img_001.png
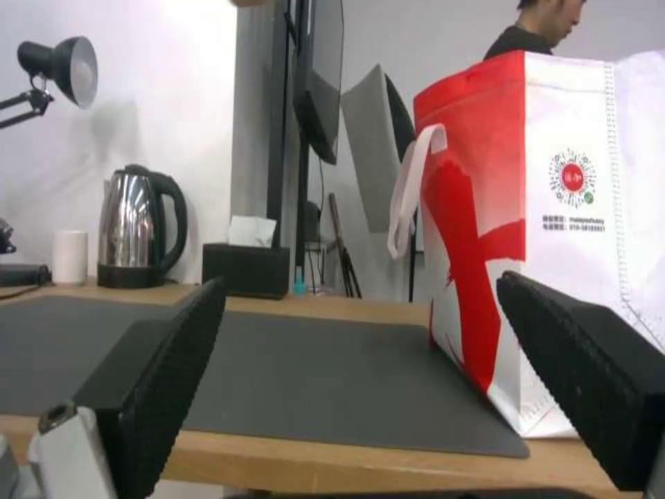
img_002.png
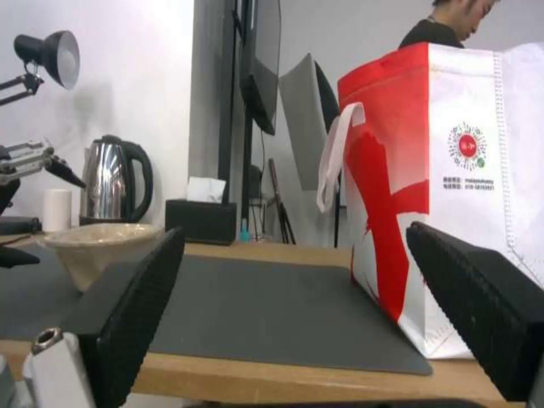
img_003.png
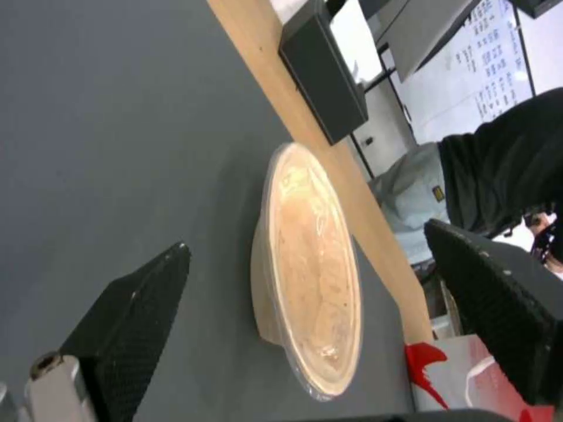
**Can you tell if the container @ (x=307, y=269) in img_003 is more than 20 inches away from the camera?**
no

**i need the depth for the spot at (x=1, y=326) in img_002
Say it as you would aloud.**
thirteen inches

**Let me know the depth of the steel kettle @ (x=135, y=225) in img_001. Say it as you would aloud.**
thirty-three inches

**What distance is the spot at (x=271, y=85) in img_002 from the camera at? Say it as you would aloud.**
forty-nine inches

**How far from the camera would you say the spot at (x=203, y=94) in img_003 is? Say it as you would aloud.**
thirteen inches

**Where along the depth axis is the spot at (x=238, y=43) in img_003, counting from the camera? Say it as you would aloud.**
eighteen inches

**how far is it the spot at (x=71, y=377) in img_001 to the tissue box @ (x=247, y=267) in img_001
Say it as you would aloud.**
nineteen inches

